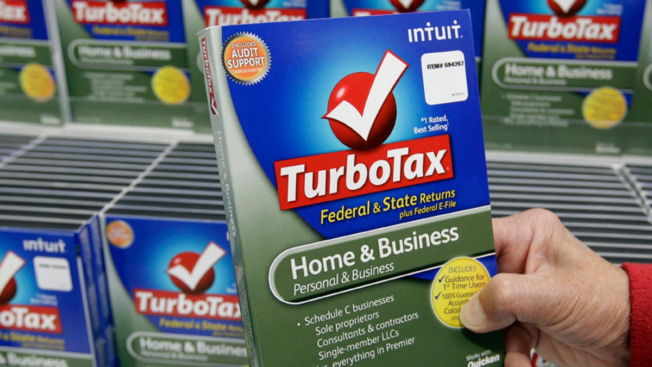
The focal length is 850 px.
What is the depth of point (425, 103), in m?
0.45
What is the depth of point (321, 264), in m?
0.44
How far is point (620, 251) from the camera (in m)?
0.55
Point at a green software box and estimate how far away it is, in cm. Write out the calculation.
Pixel: (352, 188)
Edge pixels: (324, 21), (384, 363)
Span in pixels = √((384 - 324)² + (363 - 21)²) = 347 px
Actual span ≈ 18.2 cm
Depth = focal length × actual span / span in pixels = 850 × 18.2 / 347 = 44.6 cm
